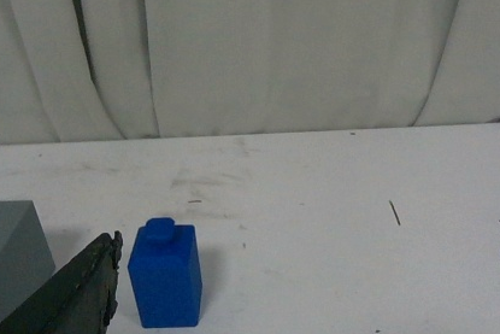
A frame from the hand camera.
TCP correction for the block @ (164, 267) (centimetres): 7.3 to the left / 18.9 down
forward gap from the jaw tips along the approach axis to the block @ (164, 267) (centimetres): 17.2
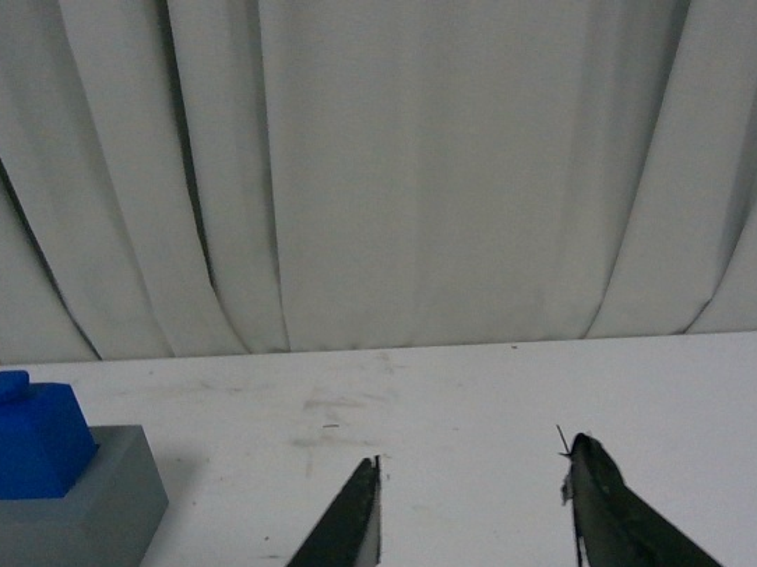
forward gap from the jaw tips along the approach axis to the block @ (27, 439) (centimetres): 17.0
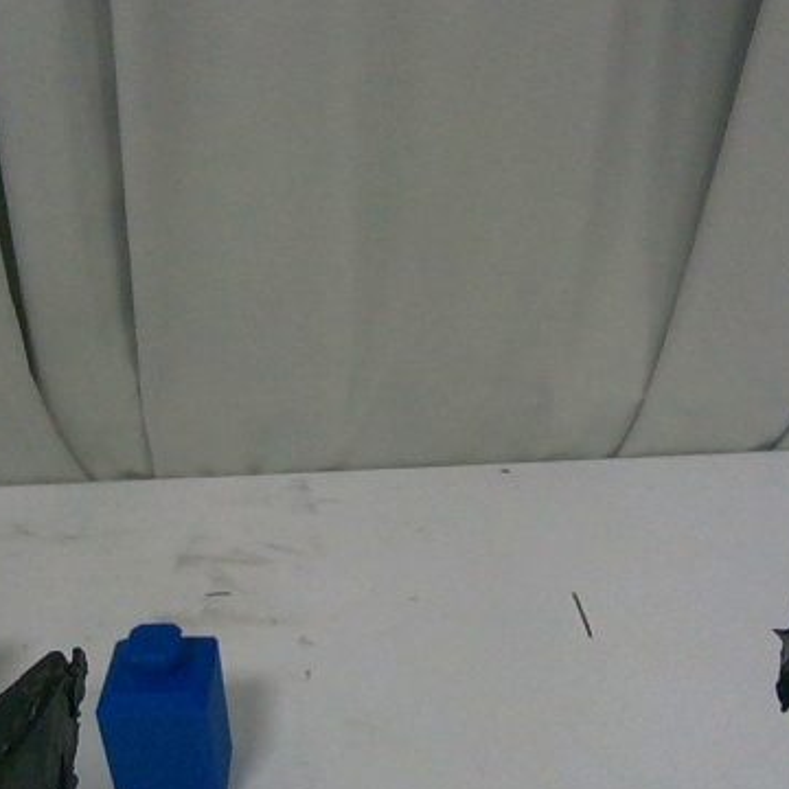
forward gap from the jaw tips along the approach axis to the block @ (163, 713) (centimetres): 17.3
